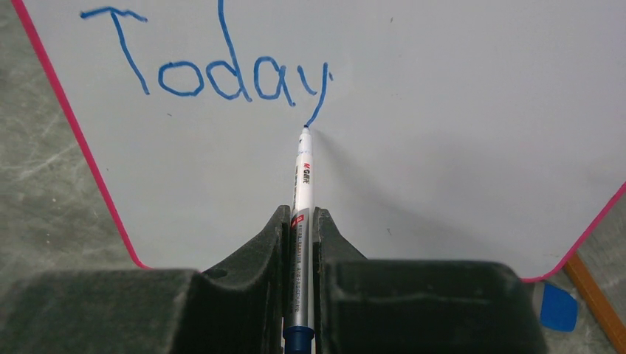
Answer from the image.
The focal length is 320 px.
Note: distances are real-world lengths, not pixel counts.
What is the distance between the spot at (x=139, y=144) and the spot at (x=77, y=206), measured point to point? 0.178 m
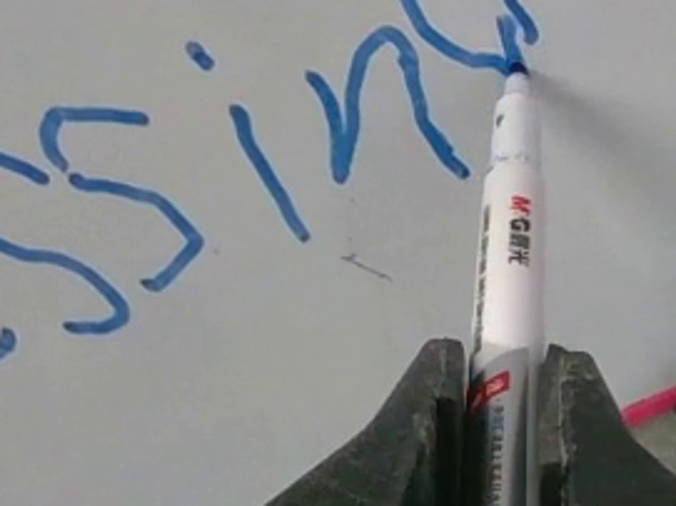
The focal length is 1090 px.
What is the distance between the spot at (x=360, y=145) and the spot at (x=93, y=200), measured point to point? 0.050 m
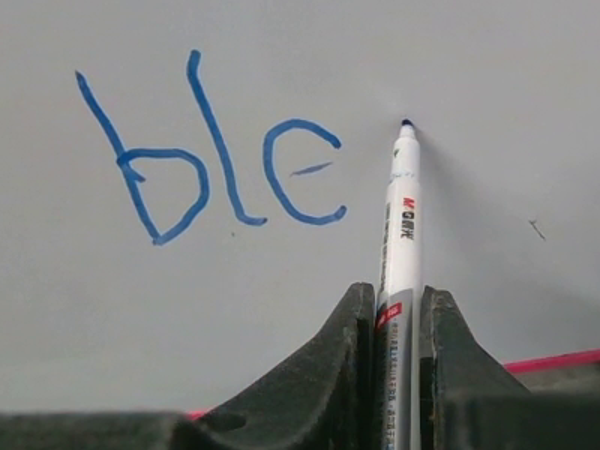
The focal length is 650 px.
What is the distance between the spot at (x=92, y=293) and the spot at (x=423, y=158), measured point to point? 0.120 m
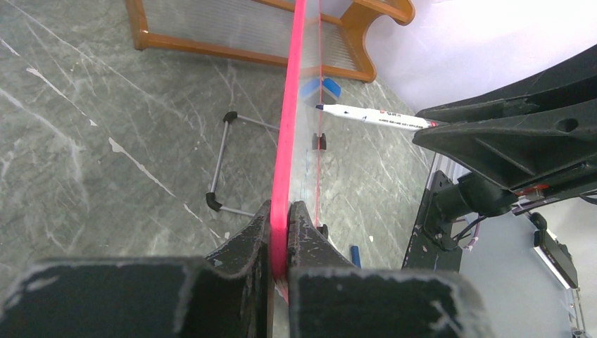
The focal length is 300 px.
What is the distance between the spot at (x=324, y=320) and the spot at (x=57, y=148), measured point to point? 0.378 m
